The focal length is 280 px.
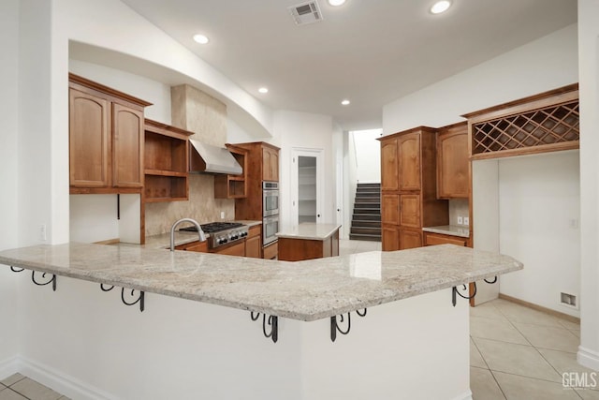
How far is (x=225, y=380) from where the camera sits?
4.52 ft

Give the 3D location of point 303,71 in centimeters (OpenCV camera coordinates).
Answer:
(6, -187, 409)

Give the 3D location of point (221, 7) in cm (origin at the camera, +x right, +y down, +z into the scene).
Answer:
(-74, -184, 267)

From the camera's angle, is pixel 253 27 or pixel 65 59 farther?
pixel 253 27

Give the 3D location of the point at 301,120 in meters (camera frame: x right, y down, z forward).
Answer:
(0.05, -1.74, 6.14)

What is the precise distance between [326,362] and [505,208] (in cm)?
340

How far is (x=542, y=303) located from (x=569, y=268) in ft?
1.70

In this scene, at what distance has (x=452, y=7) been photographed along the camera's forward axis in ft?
8.72

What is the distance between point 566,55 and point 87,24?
4630 millimetres

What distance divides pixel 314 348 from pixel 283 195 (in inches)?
188

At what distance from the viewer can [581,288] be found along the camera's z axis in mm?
2225

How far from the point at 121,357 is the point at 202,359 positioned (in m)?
0.68

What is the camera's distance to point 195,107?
3.93 m

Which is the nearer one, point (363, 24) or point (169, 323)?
point (169, 323)

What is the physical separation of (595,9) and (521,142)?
3.95ft

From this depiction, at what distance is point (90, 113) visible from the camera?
7.55 ft

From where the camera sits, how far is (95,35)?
2404 millimetres

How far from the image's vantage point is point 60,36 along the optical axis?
213 centimetres

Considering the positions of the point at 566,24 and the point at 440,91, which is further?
the point at 440,91

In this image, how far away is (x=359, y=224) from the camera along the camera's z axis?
8398 mm

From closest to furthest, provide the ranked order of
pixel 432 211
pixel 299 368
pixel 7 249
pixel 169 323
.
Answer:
1. pixel 299 368
2. pixel 169 323
3. pixel 7 249
4. pixel 432 211

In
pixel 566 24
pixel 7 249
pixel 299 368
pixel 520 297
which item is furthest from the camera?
pixel 520 297

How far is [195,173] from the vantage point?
4.20 meters
